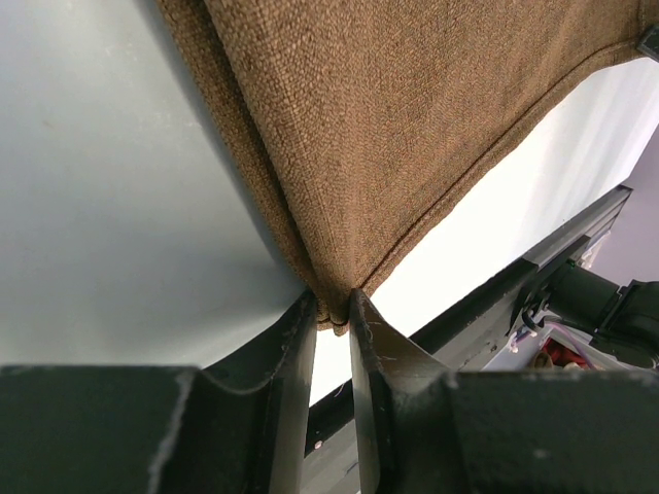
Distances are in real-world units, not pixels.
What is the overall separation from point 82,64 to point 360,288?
4.85 inches

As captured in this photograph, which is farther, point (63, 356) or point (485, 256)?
point (485, 256)

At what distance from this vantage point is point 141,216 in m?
0.088

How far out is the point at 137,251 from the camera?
92 mm

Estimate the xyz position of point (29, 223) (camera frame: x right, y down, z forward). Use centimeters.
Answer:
(-5.6, -0.5, 7.4)

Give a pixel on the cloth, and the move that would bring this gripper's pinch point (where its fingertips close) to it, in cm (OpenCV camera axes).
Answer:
(412, 124), offset (3.0, -6.2, -0.8)

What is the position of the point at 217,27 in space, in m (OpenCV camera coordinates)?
(-0.022, -0.042, 0.076)

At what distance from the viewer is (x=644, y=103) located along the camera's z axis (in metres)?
0.399

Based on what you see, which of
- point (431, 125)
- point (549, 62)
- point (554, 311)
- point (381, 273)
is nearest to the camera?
point (431, 125)

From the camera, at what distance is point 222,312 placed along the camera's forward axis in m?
0.123

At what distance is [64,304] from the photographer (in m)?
0.086

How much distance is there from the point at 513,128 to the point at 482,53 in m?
0.063

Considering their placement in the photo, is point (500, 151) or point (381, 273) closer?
point (381, 273)

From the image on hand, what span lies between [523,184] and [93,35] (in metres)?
0.262

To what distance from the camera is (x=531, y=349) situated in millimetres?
688

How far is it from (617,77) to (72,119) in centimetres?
35.1

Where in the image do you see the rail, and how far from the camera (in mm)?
[535,268], 401 mm

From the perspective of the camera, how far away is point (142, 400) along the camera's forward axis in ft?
0.108

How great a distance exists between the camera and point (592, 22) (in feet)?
0.662
